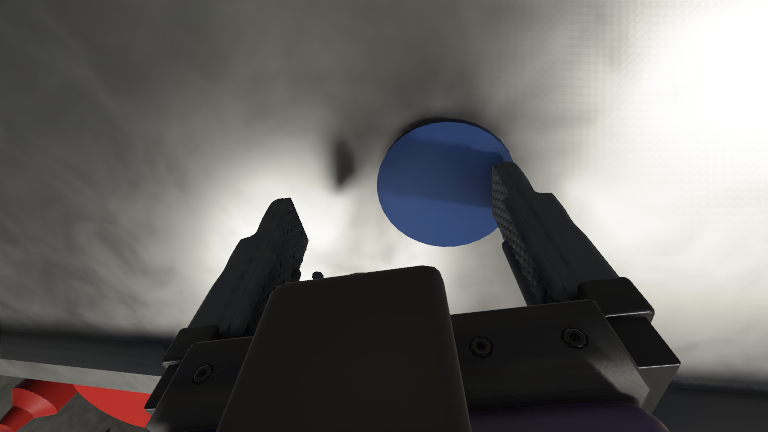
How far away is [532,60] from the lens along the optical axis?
0.133 meters

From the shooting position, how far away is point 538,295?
0.105 meters

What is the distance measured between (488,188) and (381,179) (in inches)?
2.11

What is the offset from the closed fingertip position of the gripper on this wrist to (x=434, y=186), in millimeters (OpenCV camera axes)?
(21, -10, 5)

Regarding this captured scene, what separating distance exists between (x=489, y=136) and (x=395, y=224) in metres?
0.067

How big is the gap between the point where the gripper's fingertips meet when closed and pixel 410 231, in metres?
0.028

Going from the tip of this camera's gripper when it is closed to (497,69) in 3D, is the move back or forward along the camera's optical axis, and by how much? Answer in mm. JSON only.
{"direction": "back", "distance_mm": 22}

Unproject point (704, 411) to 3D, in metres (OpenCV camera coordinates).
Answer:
(0.199, 0.122, 0.200)

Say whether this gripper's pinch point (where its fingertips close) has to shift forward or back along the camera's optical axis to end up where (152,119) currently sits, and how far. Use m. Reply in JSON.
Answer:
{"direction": "forward", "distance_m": 0.020}

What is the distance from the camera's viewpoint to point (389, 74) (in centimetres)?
14.5

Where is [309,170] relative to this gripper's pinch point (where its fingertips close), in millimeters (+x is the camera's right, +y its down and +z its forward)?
(-45, -20, 20)

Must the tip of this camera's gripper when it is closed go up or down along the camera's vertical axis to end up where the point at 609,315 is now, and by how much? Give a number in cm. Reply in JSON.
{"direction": "down", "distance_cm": 2.8}

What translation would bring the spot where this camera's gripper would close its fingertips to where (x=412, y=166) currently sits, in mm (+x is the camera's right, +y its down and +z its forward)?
(10, -19, 1)

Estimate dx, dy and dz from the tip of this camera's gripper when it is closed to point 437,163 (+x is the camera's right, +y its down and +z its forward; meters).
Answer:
(0.022, -0.020, -0.002)

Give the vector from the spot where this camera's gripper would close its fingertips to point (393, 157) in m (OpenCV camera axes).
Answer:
(0.000, -0.024, 0.001)

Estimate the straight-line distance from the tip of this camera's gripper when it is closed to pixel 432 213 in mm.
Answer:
26

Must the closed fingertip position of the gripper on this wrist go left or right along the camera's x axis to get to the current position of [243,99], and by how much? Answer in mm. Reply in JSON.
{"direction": "left", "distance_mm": 75}

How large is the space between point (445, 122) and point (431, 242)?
67 mm

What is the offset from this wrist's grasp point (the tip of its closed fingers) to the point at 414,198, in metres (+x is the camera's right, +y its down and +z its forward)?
(0.012, -0.004, 0.010)

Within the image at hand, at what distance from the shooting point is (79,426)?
2.513 m
